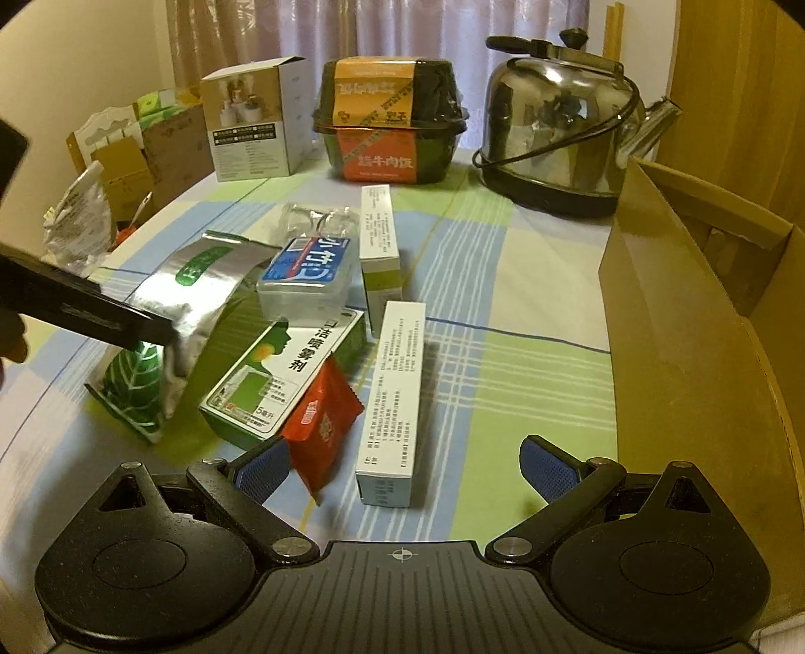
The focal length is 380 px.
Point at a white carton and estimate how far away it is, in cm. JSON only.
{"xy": [384, 471], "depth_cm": 16.2}
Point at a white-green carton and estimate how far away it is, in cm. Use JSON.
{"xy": [247, 407], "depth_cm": 19.4}
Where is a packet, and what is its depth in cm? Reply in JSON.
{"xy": [314, 432], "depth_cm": 18.1}
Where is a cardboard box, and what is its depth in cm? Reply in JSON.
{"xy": [258, 105], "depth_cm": 42.3}
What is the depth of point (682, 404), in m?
0.132
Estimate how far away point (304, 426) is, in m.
0.181
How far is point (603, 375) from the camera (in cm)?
24.8
